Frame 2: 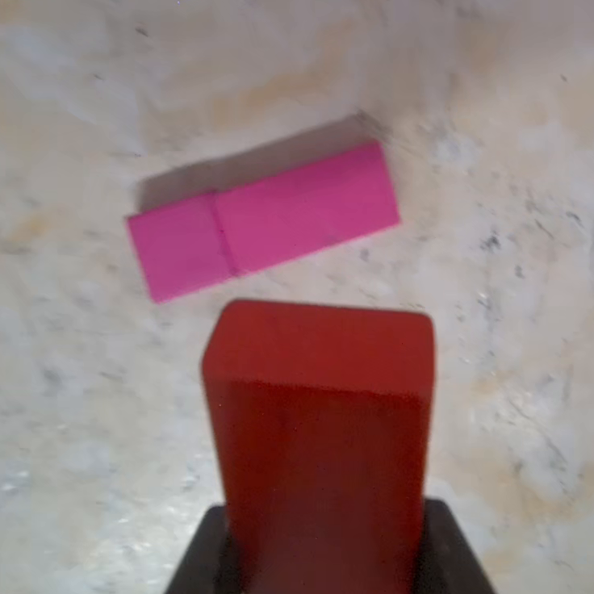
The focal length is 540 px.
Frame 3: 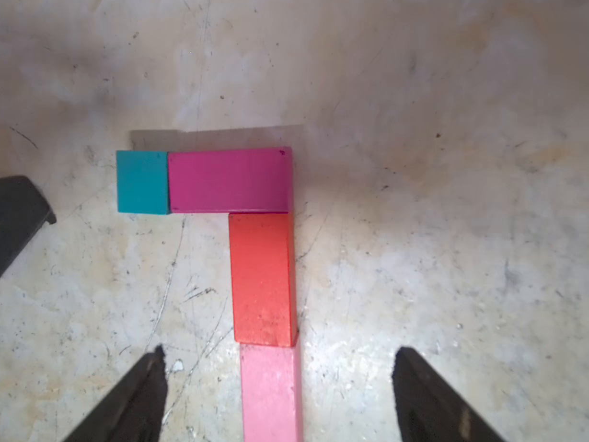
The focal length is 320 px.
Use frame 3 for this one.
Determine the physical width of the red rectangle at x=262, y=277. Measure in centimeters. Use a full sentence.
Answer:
Measured across, the red rectangle at x=262, y=277 comes to 3.2 centimeters.
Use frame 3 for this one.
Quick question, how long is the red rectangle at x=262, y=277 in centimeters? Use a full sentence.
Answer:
Lengthwise, the red rectangle at x=262, y=277 comes in at around 6.2 centimeters.
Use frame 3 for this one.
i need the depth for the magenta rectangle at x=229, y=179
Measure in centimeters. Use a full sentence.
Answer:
The z-distance from the camera to the magenta rectangle at x=229, y=179 is 16.0 centimeters.
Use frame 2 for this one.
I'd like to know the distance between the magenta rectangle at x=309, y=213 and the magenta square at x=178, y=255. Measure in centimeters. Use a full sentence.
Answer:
A string stretched from the magenta rectangle at x=309, y=213 to the magenta square at x=178, y=255 would measure 4.8 centimeters.
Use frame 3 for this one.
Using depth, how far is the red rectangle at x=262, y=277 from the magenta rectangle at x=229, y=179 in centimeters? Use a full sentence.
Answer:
The segment joining the red rectangle at x=262, y=277 and the magenta rectangle at x=229, y=179 has a length of 4.8 centimeters.
